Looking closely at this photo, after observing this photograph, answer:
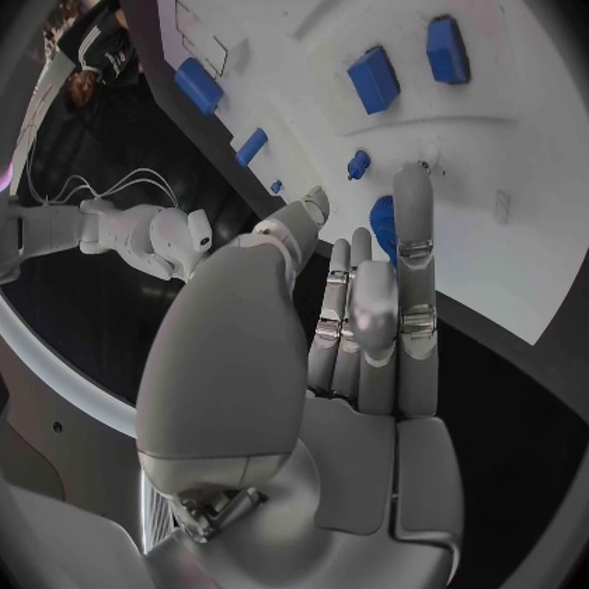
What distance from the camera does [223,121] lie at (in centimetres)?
23.8

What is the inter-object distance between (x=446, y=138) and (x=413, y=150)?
0.083 feet

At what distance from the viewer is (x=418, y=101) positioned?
0.06 m

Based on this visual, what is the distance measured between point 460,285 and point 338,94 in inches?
6.65

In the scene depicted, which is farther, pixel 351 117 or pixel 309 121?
pixel 309 121

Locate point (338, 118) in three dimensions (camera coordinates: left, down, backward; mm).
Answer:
(-30, -96, -108)

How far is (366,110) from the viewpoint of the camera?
73mm

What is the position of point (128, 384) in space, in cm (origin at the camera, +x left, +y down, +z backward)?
(123.5, 55.3, -104.9)

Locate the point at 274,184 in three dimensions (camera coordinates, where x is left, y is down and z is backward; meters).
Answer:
(0.029, -0.126, -0.255)

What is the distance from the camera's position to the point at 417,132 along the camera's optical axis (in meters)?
0.08

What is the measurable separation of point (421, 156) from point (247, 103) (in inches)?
7.46

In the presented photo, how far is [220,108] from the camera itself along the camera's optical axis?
21.2cm

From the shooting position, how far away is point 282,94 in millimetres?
132

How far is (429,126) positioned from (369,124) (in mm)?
37

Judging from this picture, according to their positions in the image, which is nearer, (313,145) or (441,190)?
(441,190)

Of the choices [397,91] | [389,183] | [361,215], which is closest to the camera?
[397,91]

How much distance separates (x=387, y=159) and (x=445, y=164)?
0.04m

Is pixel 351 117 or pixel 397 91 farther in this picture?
pixel 351 117

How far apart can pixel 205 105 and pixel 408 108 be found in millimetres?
223

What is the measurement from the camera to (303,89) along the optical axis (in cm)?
11.4

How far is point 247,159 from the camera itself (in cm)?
17.6

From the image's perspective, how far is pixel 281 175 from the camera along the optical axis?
24.4cm

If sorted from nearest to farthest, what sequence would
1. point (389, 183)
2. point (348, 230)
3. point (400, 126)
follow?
point (400, 126), point (389, 183), point (348, 230)
